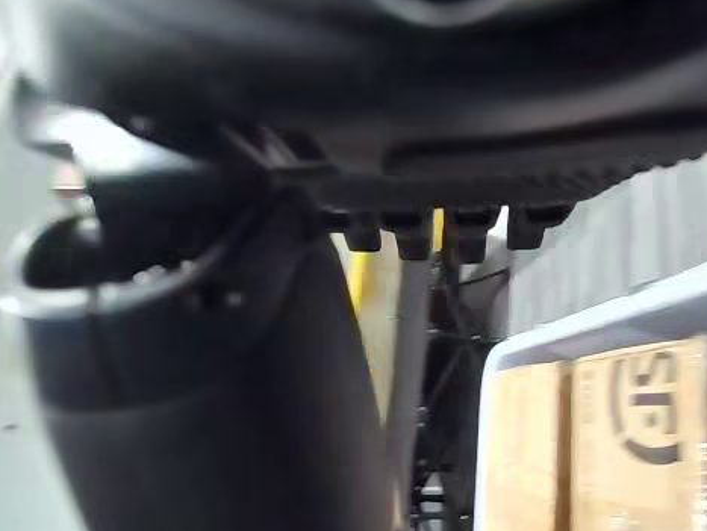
### Could you estimate how far the spot at pixel (61, 138) is from the camera?
roughly 51 millimeters

### For the log: distance between the spot at pixel (597, 130) and the spot at pixel (61, 138)?
roughly 56 millimeters

### Tell me if the spot at pixel (597, 130) is beyond 100 millimeters from the camera.
nope

### how far is the spot at pixel (32, 378) from the spot at pixel (339, 369) in real life
roughly 33 millimeters

### What distance is the spot at pixel (339, 369) from the camera at?
roughly 62 millimeters

### Let me know the depth of the spot at pixel (671, 486).
roughly 240 millimeters

